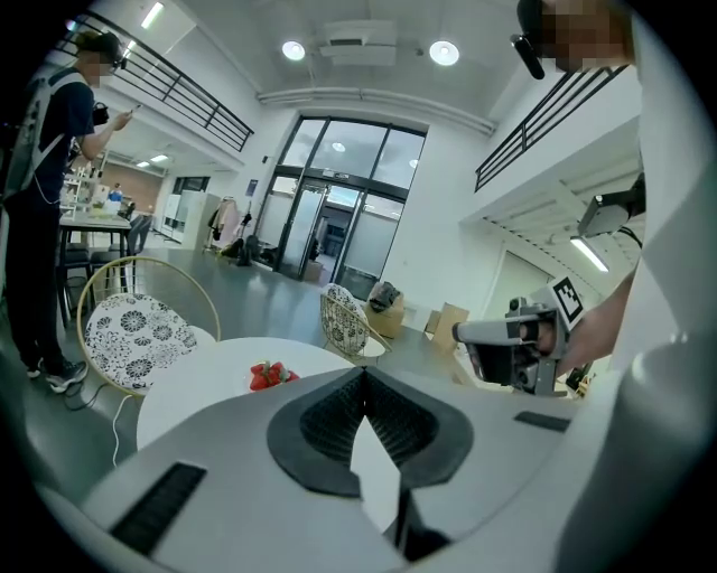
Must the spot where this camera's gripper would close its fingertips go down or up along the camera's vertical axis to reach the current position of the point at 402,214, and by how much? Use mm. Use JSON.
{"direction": "up", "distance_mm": 1522}

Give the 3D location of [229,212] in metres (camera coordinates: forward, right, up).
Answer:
(3.220, -3.068, 1.728)

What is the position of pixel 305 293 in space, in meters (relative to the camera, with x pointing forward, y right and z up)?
(3.361, -1.111, -0.173)

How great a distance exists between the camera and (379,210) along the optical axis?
11.912 feet

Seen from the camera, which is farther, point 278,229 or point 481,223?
point 278,229

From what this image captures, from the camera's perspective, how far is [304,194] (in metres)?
3.762

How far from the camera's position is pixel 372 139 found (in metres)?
3.421

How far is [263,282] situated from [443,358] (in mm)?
3600

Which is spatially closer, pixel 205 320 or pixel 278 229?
pixel 205 320

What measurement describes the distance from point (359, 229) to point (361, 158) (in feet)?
5.940

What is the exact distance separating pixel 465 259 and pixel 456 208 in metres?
1.075

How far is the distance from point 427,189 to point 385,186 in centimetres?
91.8

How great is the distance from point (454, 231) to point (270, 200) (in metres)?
4.511

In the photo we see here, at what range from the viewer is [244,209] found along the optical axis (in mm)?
3431

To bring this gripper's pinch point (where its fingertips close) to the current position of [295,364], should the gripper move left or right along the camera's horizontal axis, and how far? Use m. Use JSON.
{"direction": "left", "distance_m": 0.166}

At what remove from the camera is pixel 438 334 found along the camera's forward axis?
3274 mm

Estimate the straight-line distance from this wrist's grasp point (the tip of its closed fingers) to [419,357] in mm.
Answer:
2445

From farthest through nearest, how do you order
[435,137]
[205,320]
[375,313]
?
[435,137] > [375,313] > [205,320]

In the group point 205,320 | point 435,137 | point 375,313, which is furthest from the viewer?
point 435,137

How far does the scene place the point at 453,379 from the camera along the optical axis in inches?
73.90

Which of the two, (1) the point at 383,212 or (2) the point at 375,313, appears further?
(1) the point at 383,212

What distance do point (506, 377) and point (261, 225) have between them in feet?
16.535

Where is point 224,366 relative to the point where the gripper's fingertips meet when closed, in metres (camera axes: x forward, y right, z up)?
(0.167, -0.288, -0.116)

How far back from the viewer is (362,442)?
229 mm

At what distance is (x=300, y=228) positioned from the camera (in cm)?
384.6

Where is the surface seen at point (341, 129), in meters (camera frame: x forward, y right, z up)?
(3.502, -0.489, 4.116)

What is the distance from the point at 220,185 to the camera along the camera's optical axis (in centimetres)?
358.9
